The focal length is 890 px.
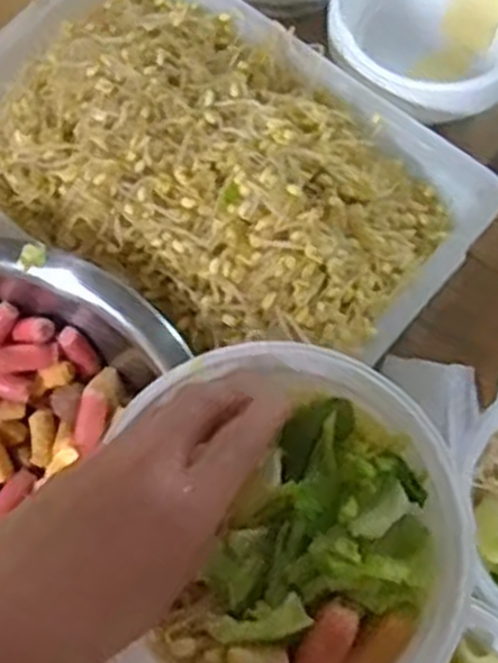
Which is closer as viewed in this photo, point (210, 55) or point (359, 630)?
point (359, 630)

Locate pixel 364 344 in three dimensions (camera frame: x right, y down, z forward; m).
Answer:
(0.078, 0.008, 0.605)

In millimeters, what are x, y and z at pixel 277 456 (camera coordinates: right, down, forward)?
(12, 55, 402)

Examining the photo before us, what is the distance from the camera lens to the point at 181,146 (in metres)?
0.634

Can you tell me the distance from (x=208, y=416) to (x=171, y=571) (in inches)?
2.44

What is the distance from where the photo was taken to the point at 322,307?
597 mm

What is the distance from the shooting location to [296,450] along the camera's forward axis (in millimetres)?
408

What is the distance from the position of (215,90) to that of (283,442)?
1.095 feet

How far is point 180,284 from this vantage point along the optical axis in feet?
2.017

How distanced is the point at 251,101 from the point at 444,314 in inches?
12.00

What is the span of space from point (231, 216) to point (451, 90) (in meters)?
0.219

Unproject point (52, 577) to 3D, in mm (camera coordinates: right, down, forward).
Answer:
(-68, 84, 318)

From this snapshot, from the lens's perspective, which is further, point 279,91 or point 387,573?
point 279,91

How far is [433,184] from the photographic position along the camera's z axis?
68.1cm

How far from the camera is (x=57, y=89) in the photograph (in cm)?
66.8

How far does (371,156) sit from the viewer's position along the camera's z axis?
2.152ft

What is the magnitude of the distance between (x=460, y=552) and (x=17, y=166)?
44.5cm

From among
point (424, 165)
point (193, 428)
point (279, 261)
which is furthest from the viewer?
point (424, 165)

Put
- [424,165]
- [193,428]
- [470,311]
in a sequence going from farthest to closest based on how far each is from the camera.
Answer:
1. [470,311]
2. [424,165]
3. [193,428]

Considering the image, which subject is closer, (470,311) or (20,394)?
(20,394)

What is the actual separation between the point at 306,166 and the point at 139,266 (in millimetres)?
138

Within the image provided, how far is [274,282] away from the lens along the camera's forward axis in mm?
595

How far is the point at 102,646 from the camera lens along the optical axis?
32.9 cm
